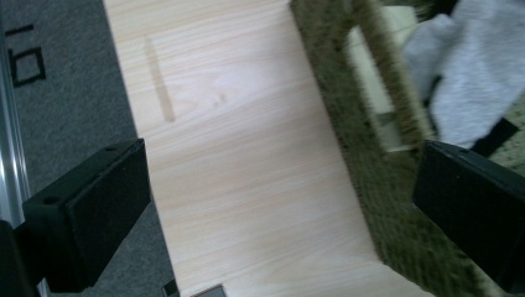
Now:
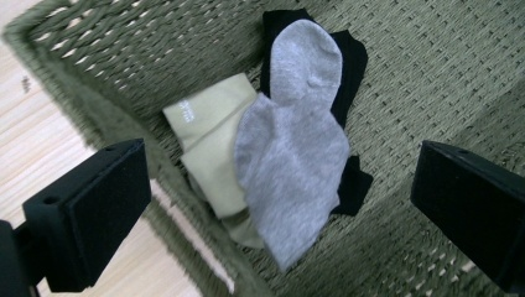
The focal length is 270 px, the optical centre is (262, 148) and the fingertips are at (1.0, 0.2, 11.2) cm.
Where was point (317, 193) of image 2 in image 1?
[496, 98]
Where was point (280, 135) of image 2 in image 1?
[468, 42]
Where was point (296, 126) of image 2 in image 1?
[492, 37]
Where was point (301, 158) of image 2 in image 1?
[489, 65]
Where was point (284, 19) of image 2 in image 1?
out of view
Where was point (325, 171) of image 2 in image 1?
[514, 80]
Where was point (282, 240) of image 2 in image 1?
[451, 127]
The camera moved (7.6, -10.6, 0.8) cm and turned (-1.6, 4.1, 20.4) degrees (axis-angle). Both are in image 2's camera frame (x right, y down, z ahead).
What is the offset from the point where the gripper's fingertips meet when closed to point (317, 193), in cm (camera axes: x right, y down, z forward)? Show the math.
Match in image 1: (496, 98)
Lens distortion: small
With the camera's turn undone = (496, 98) rotated by (1.6, -4.1, -20.4) degrees = (435, 21)
Parallax in y = 21 - 193 = -172 px
Pixels from centre = 21 - 148 = -127 px
Depth = (focal length × move down - pixels from centre × move ahead) / parallax = (270 × (-10.6) - (-127) × 0.8) / (-172) = (-2862 - (-101.6)) / (-172) = -2760.4 / (-172) = 16.0 cm
Right of the camera = (x - centre x) × depth / focal length = (317 - 262) × 16.0 / 270 = 3.3 cm
Down from the camera = (y - centre y) × depth / focal length = (193 - 148) × 16.0 / 270 = 2.7 cm
Offset = (right, down, depth) - fingertips = (3.3, 2.7, 16.0) - (1.0, 0.2, 11.2) = (2.3, 2.5, 4.8) cm
Between the fingers? no
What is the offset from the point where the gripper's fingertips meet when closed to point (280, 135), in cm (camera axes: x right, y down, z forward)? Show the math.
Match in image 1: (468, 42)
Lens distortion: small
With the camera's turn undone = (468, 42) rotated by (1.6, -4.1, -20.4) degrees = (393, -22)
Parallax in y = -22 - 135 = -157 px
Pixels from centre = -22 - 148 = -170 px
Depth = (focal length × move down - pixels from centre × move ahead) / parallax = (270 × (-10.6) - (-170) × 0.8) / (-157) = (-2862 - (-136)) / (-157) = -2726 / (-157) = 17.4 cm
Right of the camera = (x - centre x) × depth / focal length = (280 - 262) × 17.4 / 270 = 1.2 cm
Down from the camera = (y - centre y) × depth / focal length = (135 - 148) × 17.4 / 270 = -0.8 cm
Offset = (right, down, depth) - fingertips = (1.2, -0.8, 17.4) - (1.0, 0.2, 11.2) = (0.2, -1.0, 6.2) cm
Between the fingers? no
